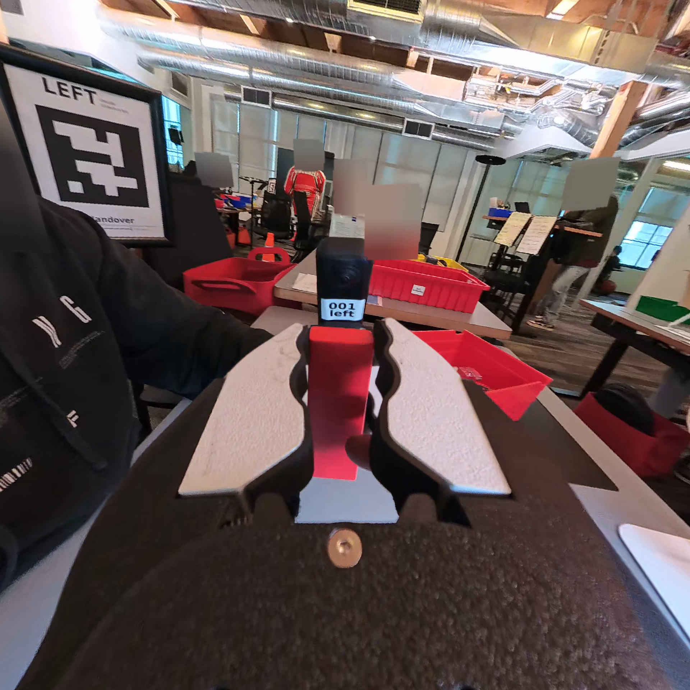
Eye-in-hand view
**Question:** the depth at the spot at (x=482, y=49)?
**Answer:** Looks like 2855 mm.

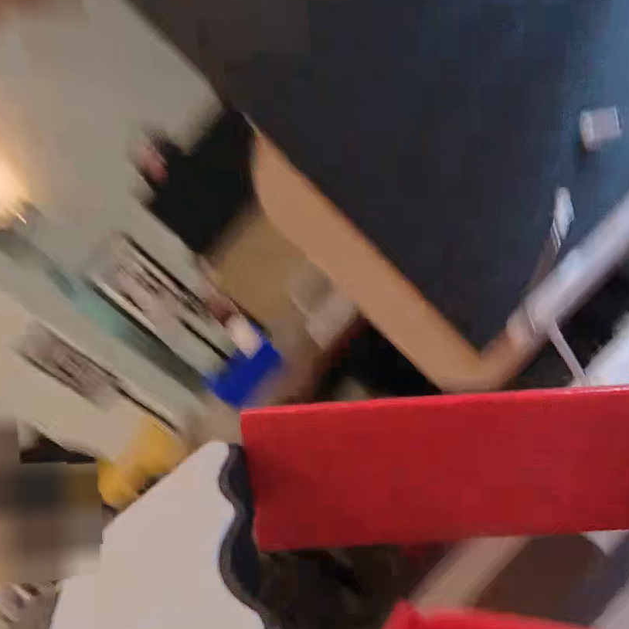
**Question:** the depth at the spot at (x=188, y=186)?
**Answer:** Looks like 1639 mm.

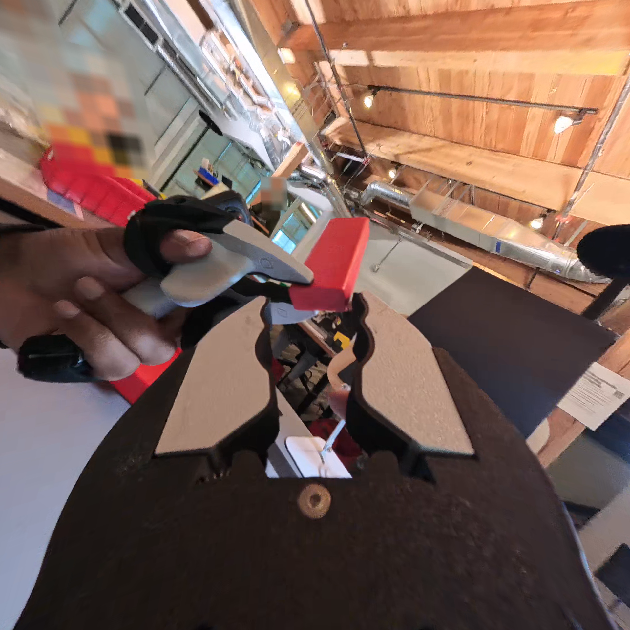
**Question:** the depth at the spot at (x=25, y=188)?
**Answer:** Looks like 528 mm.

